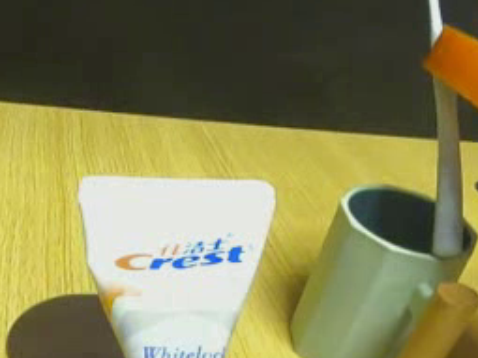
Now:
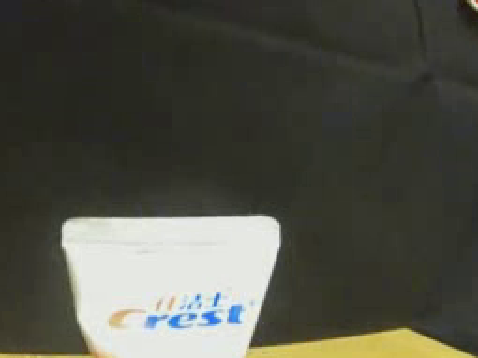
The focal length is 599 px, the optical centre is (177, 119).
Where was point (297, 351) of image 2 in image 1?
[412, 145]
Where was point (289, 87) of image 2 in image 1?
out of view
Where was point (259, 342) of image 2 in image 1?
[386, 127]
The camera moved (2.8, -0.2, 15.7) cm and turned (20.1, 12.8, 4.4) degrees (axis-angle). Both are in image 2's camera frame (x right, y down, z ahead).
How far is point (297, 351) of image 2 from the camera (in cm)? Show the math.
Same point in image 1: (412, 145)
Lens distortion: too large to triangulate
Depth by eye ~ 56.9 cm
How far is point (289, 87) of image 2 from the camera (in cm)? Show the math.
Same point in image 1: out of view, so can't triangulate
Depth by eye ~ 49.4 cm
